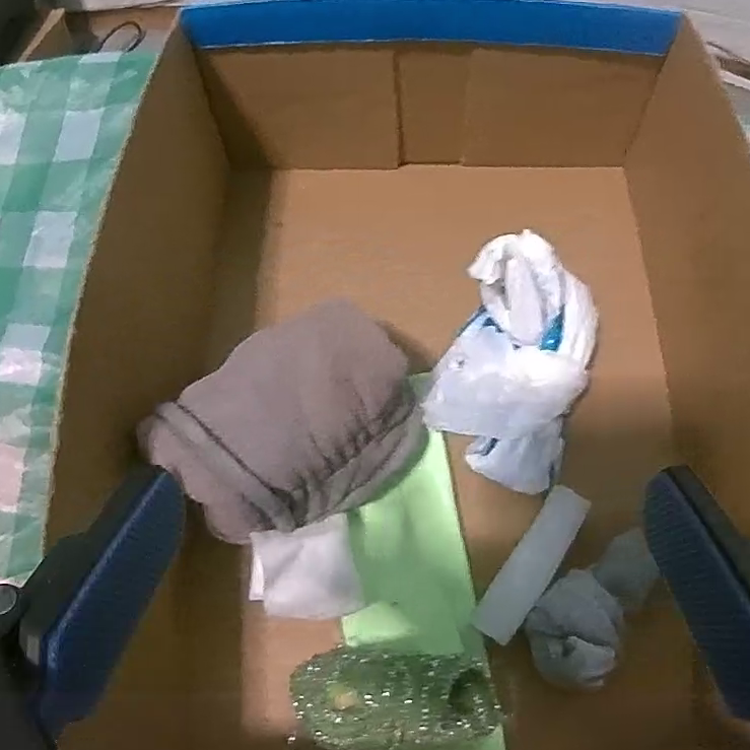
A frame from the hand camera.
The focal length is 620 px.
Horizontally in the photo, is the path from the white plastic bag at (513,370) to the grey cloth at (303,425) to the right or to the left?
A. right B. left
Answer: B.
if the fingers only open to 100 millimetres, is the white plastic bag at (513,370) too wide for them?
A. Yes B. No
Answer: B.
